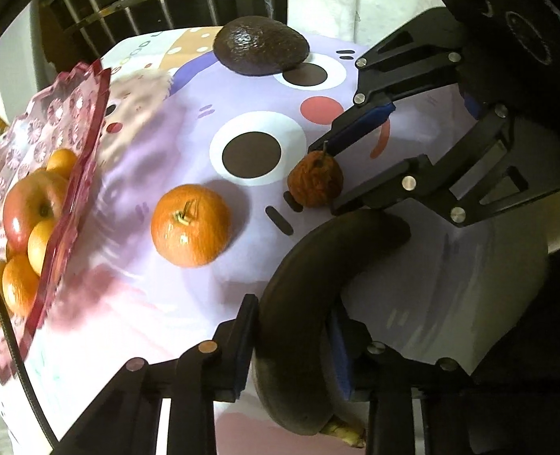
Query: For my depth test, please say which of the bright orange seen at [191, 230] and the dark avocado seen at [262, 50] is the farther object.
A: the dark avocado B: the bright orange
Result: A
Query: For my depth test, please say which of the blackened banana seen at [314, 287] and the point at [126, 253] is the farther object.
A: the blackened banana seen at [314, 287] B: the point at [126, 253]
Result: B
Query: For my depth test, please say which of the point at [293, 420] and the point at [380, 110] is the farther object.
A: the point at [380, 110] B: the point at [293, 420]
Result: A
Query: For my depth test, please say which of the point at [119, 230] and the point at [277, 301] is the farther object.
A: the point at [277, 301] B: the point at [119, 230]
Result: B
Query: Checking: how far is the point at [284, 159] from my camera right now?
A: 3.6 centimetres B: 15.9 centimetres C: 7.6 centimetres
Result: B
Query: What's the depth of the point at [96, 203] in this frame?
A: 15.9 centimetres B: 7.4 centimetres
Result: A
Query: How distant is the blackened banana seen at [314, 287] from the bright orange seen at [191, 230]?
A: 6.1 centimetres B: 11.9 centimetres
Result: A
